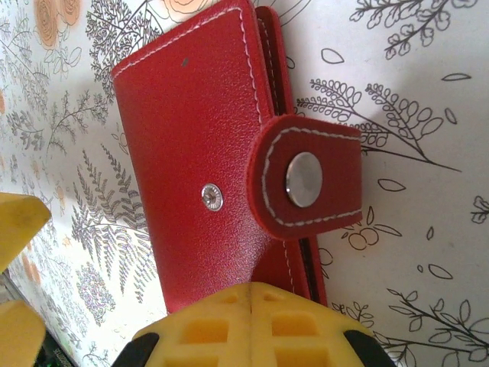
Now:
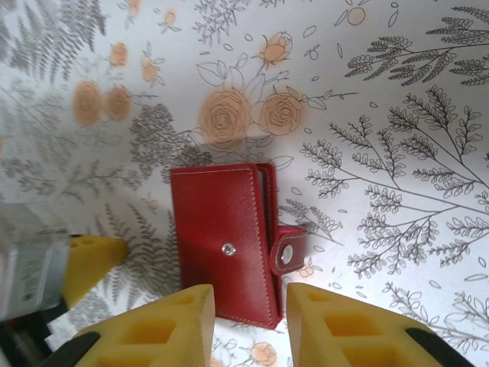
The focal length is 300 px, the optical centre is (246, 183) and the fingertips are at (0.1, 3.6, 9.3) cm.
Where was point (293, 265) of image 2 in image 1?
[325, 216]
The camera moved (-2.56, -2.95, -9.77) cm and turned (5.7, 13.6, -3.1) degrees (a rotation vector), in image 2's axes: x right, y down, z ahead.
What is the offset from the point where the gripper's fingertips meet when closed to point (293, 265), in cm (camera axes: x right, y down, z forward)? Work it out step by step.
Same point in image 1: (325, 216)
Lens distortion: small
With the camera's turn undone = (325, 216) rotated by (-5.7, -13.6, 3.1) degrees = (250, 247)
Disparity in x = 250 - 293 = -43 px
Pixels from centre = 250 - 246 = 4 px
Depth = (focal length * move right - pixels from centre * move ahead) / disparity = (300 * (-2.56) - 4 * (-9.77)) / (-43) = (-768 - (-39.08)) / (-43) = -728.92 / (-43) = 17.0 cm
Right of the camera = (x - centre x) * depth / focal length = (293 - 246) * 17.0 / 300 = 2.7 cm
Down from the camera = (y - centre y) * depth / focal length = (265 - 183) * 17.0 / 300 = 4.6 cm
Offset = (right, down, depth) - fingertips = (2.7, 4.6, 17.0) - (0.1, 3.6, 9.3) = (2.6, 1.0, 7.7) cm
Would closing now pinch that exact spot? no
